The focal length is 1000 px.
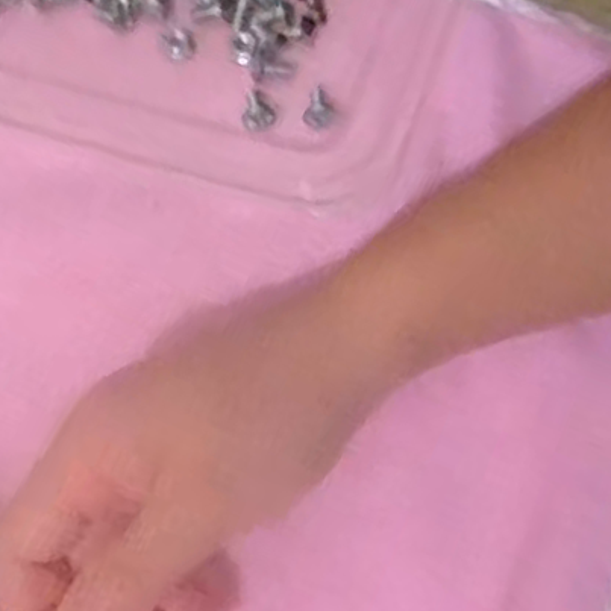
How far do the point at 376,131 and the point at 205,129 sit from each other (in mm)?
60

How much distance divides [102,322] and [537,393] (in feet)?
0.458

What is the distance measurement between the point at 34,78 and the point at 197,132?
0.209ft

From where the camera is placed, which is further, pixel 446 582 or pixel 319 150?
pixel 319 150

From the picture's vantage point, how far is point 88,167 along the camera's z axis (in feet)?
1.127

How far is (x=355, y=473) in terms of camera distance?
12.35 inches

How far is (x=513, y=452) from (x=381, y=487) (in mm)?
41

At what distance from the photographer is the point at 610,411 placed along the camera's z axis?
0.309 metres

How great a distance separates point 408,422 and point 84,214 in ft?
0.419

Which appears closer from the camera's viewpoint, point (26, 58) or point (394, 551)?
point (394, 551)

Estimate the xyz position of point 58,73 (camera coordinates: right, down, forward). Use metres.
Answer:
(-0.088, -0.083, 0.356)

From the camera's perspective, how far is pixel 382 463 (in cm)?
31.3

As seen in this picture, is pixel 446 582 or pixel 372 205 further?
pixel 372 205

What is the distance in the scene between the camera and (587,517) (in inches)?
11.85

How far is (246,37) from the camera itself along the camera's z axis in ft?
1.150

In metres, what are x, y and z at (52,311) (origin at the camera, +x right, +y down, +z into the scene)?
(-0.082, 0.001, 0.333)

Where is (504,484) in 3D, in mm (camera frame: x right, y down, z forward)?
(59, 53, 306)

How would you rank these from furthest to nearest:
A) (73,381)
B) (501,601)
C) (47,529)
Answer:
(73,381) → (501,601) → (47,529)

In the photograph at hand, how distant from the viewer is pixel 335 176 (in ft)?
1.107

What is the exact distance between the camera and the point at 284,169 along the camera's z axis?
339mm

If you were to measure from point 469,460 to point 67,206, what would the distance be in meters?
0.156

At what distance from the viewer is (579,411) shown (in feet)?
1.011

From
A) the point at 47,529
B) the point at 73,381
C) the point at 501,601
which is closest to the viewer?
the point at 47,529
